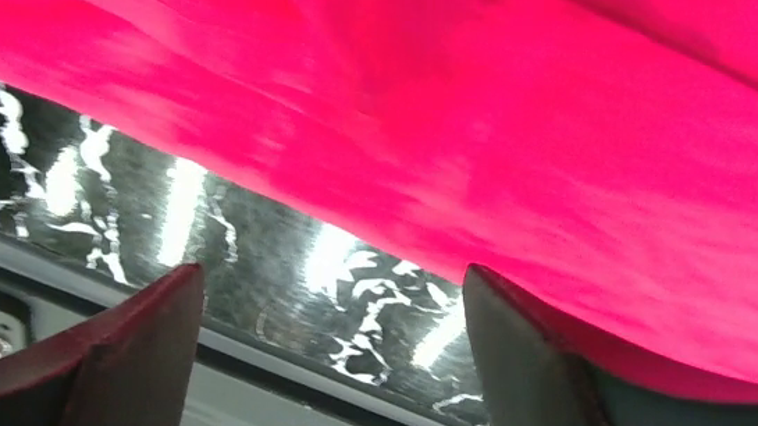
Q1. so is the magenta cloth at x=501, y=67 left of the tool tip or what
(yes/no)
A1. no

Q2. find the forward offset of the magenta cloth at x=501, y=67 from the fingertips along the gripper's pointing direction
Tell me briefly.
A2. That'd be 3.6 cm.

